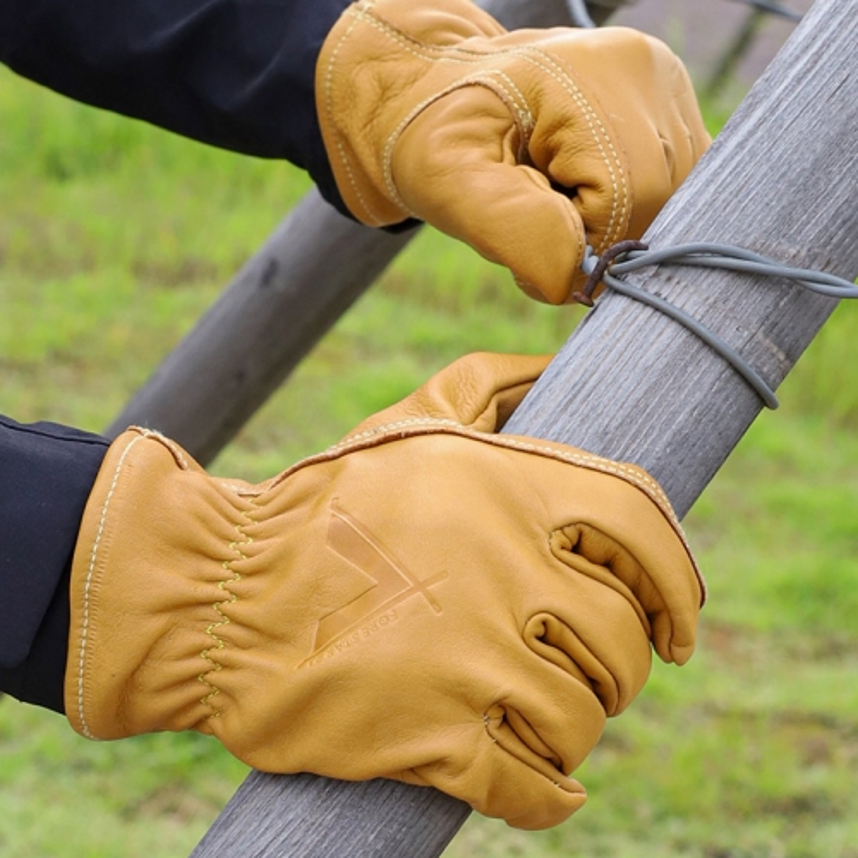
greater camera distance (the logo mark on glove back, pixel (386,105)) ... pixel (386,105)
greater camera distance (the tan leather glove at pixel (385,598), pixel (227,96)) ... pixel (227,96)
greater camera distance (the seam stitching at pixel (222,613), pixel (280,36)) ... pixel (280,36)
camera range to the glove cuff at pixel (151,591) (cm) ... 57.2
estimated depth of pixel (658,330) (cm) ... 58.5
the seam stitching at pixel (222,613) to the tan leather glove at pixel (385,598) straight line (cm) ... 6.0
